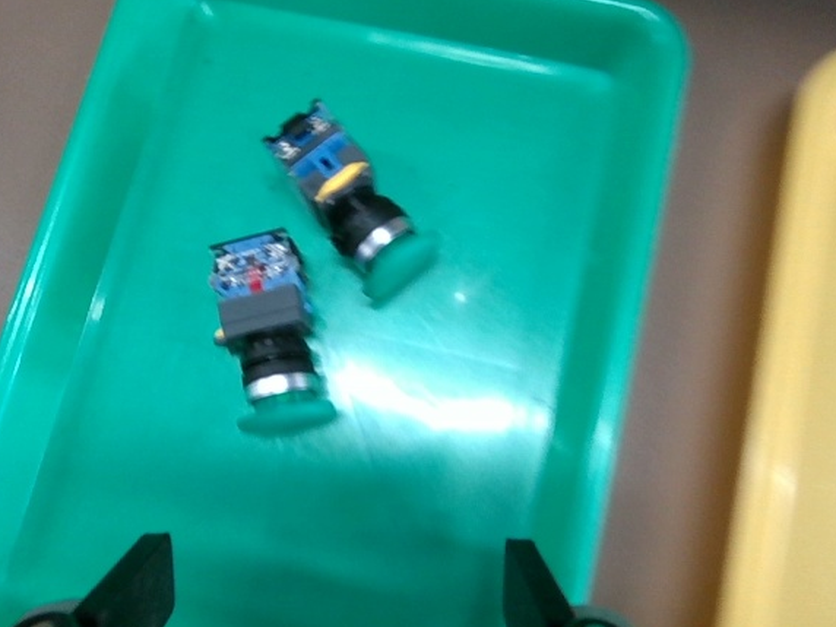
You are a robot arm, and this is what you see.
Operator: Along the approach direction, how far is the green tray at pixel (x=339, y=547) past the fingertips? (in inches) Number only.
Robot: 3
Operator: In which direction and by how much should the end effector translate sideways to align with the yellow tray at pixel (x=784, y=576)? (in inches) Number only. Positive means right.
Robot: 7
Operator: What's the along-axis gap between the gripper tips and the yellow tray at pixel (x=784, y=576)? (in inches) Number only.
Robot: 2
